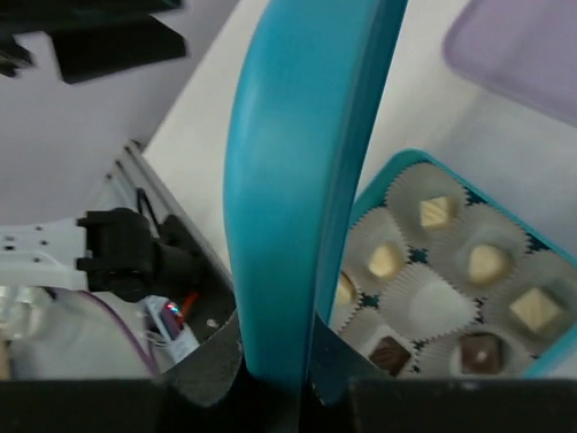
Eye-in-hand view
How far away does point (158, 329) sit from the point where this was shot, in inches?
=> 22.9 in
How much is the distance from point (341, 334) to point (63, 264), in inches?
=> 10.7 in
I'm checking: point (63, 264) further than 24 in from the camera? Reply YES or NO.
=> NO
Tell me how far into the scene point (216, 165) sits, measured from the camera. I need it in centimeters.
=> 60.1 cm
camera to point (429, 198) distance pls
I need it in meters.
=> 0.392 m
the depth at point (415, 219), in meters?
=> 0.387 m
